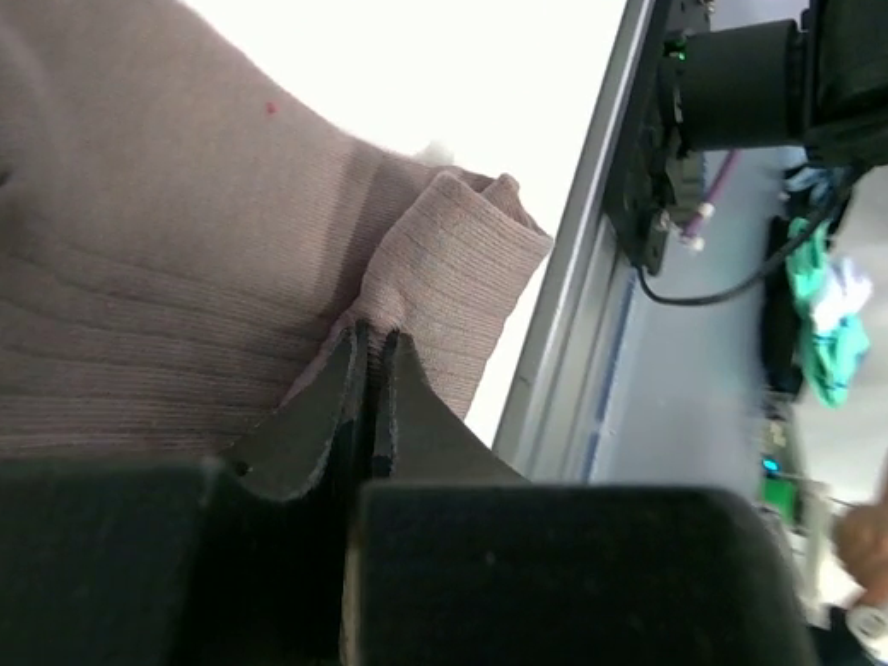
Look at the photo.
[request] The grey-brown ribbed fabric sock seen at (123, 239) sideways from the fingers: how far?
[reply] left by 4.3 cm
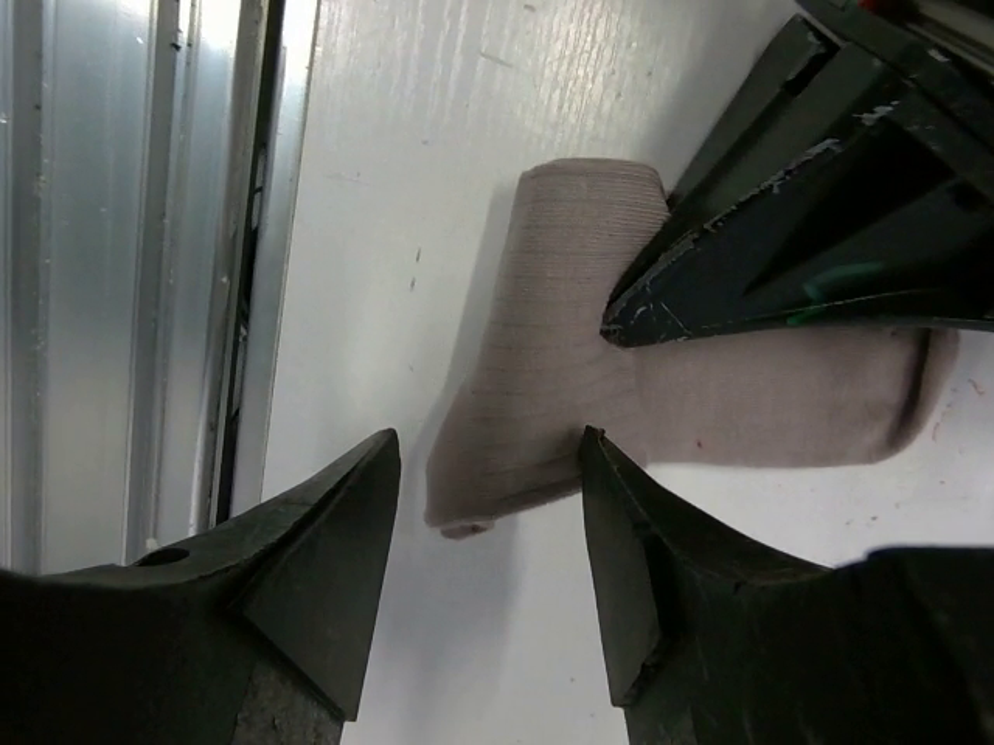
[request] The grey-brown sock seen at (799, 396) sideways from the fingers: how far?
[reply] right by 9.8 cm
